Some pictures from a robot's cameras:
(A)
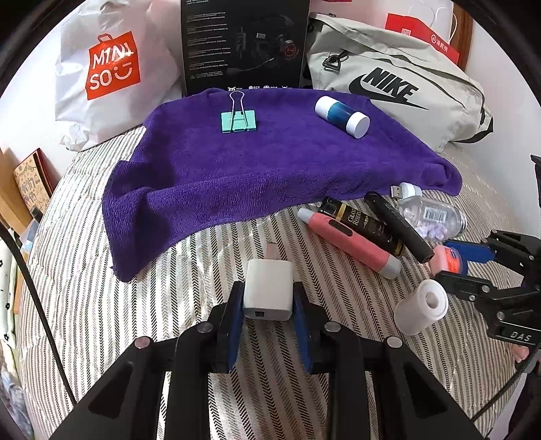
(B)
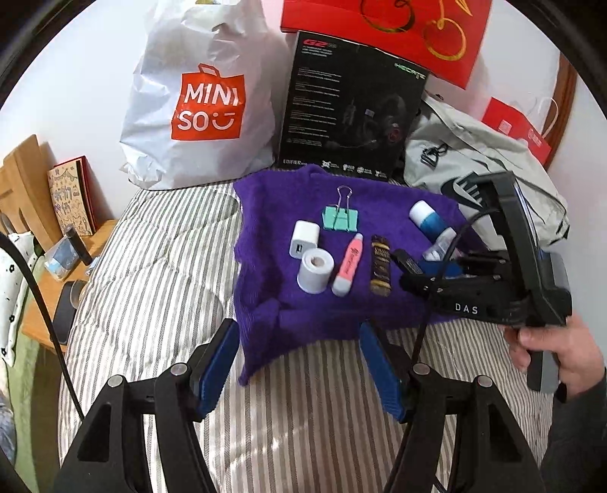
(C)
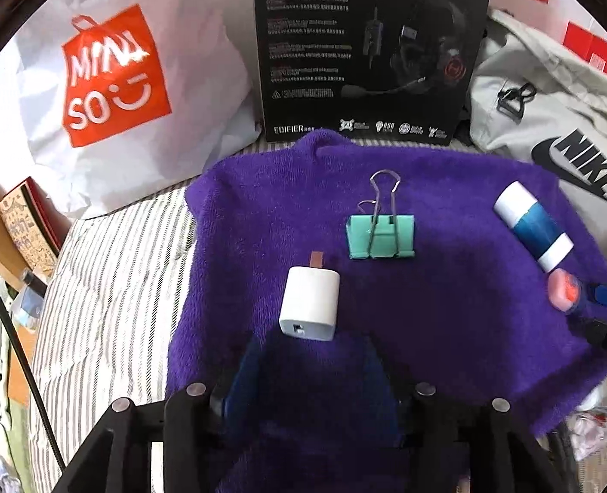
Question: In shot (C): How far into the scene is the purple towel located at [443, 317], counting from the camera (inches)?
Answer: ~5.4 inches

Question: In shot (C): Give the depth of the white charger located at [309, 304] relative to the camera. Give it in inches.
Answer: ~4.6 inches

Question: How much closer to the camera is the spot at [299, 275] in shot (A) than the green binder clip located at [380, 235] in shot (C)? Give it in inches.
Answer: 0.8 inches

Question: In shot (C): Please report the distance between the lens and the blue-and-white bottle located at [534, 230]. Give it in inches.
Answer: ~5.8 inches

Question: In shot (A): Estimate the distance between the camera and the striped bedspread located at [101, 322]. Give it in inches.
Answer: ~4.1 inches

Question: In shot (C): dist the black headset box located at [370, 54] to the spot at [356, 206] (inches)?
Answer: ~5.6 inches

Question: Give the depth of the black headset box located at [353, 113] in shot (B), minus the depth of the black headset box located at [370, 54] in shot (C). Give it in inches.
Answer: 4.5 inches

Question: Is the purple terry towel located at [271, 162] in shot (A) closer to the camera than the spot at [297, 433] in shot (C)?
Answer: no

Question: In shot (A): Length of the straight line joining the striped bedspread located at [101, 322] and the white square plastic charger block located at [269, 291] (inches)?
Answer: ~4.9 inches

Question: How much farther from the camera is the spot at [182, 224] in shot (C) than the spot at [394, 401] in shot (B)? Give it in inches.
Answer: 5.0 inches

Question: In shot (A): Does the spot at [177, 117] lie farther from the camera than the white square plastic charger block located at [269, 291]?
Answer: yes

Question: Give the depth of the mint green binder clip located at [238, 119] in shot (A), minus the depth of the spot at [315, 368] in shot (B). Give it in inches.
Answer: 1.8 inches

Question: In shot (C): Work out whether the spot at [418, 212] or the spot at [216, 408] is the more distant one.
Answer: the spot at [418, 212]

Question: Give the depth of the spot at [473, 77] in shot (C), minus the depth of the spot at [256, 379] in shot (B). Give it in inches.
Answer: 1.8 inches

